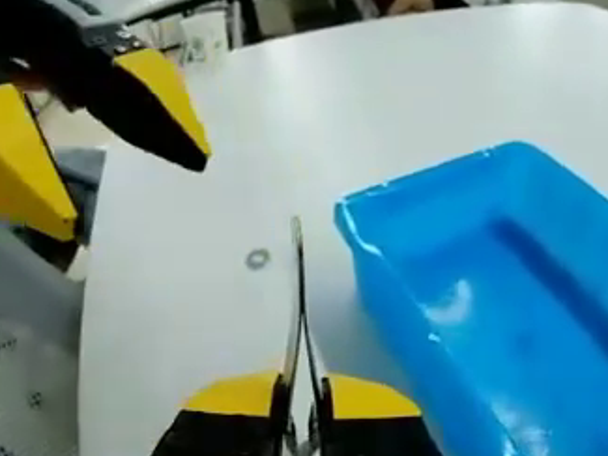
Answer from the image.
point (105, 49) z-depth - 0.112 metres
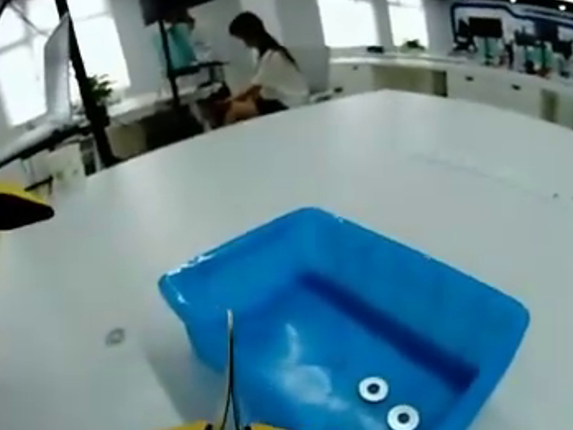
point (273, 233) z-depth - 0.230 metres
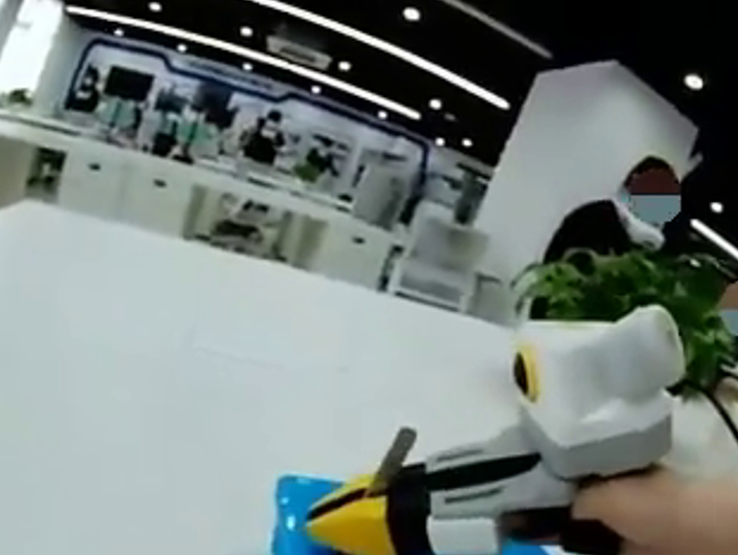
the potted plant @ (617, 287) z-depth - 0.718 metres
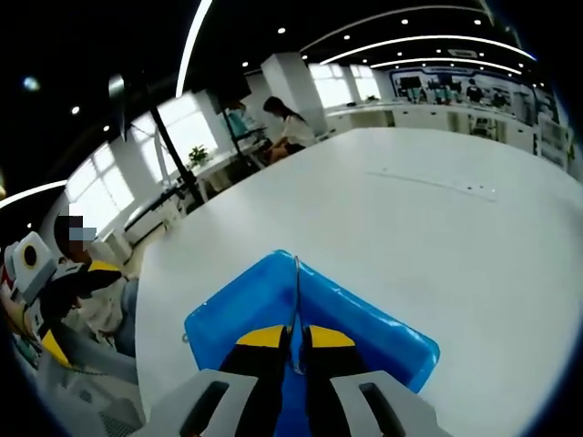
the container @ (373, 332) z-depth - 0.110 metres
